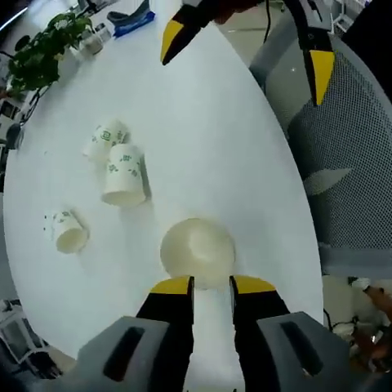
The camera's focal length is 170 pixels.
1. How much further from the lens than the surface at <291, 244> is the surface at <88, 255>, in meters? Answer in a sentence.
The range offset of the surface at <88, 255> beyond the surface at <291, 244> is 0.063 m.
2. How much further from the lens than the surface at <301, 224> is the white round table seen at <214, 139>, in meters? Answer in a sentence.
The range offset of the white round table seen at <214, 139> beyond the surface at <301, 224> is 0.041 m.
3. How much further from the lens than the surface at <164, 321> is the surface at <310, 194>, in meters? Answer in a sentence.
The range offset of the surface at <310, 194> beyond the surface at <164, 321> is 0.190 m.
4. Distance of the surface at <85, 216> from the lens, in meters? Answer in a sentence.
The distance between the lens and the surface at <85, 216> is 0.308 m.
5. How long would a straight line from the surface at <85, 216> to the white round table seen at <214, 139> be, in meters? Answer in a sentence.
The surface at <85, 216> and the white round table seen at <214, 139> are 0.298 m apart.
6. In this picture, how far from the camera is the surface at <134, 129>, in meters? Answer in a sentence.
The picture puts the surface at <134, 129> at a depth of 0.308 m.
7. Please give distance of the surface at <310, 194> from the surface at <88, 255>. Answer in meters. Answer in a sentence.
The estimated distance from the surface at <88, 255> to the surface at <310, 194> is 0.443 m.
8. I'd like to know the distance between the surface at <134, 129> and the surface at <164, 321>. Answer in meters. Answer in a sentence.
The distance of the surface at <134, 129> from the surface at <164, 321> is about 0.326 m.
